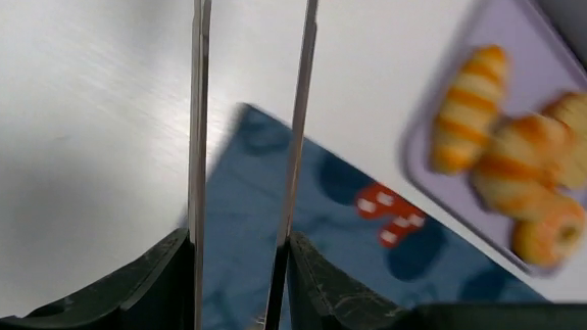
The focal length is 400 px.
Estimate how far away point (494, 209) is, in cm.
42.6
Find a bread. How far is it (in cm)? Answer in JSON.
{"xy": [468, 113], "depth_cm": 37.3}
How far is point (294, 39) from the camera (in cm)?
32.4
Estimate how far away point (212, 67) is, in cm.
30.3
